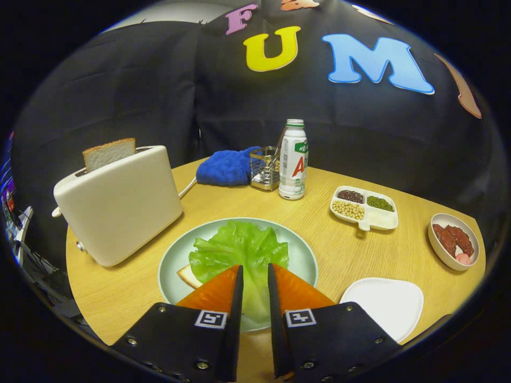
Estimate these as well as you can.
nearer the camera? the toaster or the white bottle the toaster
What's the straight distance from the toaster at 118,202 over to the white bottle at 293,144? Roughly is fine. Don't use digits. fourteen inches
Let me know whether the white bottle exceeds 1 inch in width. yes
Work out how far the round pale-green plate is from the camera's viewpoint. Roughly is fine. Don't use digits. eight inches
